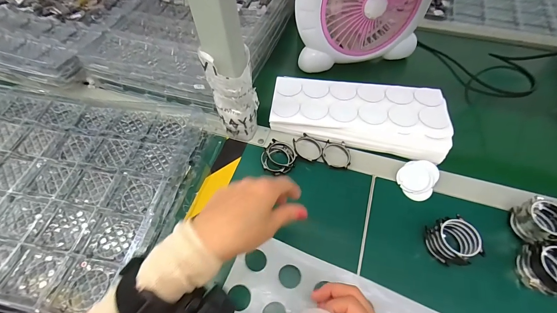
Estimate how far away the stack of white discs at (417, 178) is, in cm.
40.0
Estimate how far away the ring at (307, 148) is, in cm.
42.9
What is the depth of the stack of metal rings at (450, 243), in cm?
33.7
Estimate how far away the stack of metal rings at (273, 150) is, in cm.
41.8
